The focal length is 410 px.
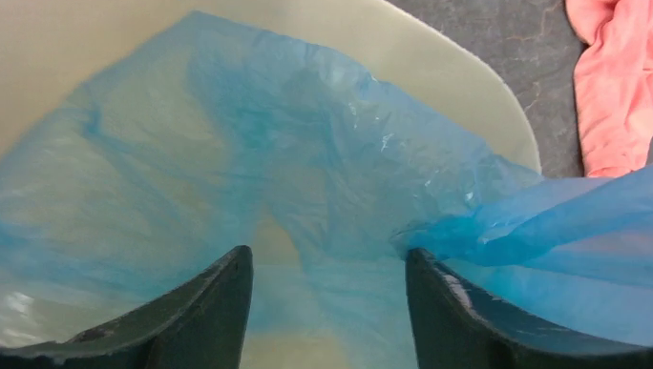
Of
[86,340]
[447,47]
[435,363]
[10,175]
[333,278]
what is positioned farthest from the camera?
[333,278]

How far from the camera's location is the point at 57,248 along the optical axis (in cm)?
14.1

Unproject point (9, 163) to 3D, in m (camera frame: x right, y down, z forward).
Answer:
(-0.101, -0.007, 0.132)

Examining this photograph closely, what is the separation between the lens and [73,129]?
0.458 ft

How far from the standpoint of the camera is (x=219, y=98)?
15.0 centimetres

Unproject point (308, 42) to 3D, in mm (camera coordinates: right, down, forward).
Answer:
(-6, -51, 151)

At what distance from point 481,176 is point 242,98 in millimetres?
96

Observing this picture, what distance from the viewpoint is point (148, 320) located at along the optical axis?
0.266 feet

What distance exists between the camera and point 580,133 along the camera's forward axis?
0.60 m

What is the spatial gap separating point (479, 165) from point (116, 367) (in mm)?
144

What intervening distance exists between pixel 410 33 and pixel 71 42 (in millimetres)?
112

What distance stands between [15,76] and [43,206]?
41 mm

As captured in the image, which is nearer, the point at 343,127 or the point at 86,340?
the point at 86,340

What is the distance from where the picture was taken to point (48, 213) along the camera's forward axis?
13.7 centimetres

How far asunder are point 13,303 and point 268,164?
10.0 cm

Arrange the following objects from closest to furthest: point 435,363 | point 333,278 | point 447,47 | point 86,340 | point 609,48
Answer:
point 86,340
point 435,363
point 447,47
point 333,278
point 609,48

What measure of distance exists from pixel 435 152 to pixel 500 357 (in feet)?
0.35

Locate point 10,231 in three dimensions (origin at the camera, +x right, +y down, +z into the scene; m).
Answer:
(-0.103, 0.015, 0.134)

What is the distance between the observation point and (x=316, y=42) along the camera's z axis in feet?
0.49

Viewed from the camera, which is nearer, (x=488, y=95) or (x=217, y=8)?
(x=217, y=8)

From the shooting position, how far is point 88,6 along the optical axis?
0.425ft

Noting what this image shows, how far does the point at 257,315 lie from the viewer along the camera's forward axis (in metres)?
0.18

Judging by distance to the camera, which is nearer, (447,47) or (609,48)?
(447,47)
